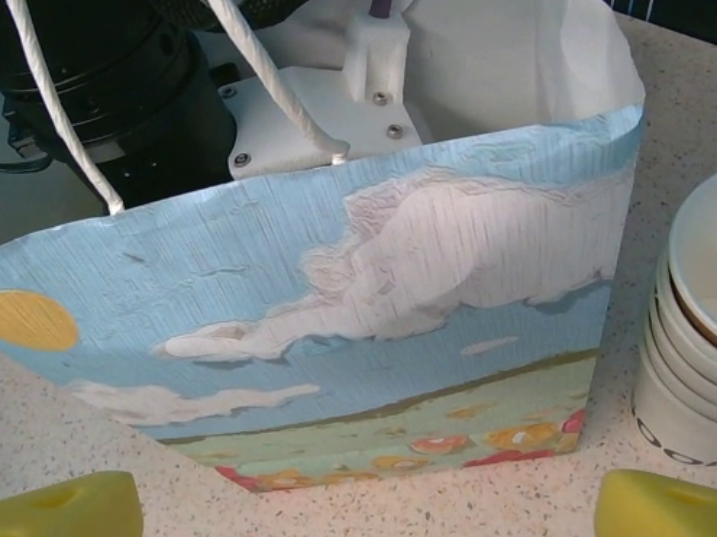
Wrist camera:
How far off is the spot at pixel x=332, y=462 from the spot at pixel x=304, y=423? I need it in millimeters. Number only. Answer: 71
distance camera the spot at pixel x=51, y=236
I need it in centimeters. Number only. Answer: 15.8
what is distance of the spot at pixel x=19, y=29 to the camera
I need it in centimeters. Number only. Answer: 13.8
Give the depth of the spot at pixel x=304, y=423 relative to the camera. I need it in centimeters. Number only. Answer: 25.7
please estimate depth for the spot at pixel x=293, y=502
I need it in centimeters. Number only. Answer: 36.4
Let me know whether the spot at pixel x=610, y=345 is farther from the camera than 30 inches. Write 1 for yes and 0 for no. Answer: 0
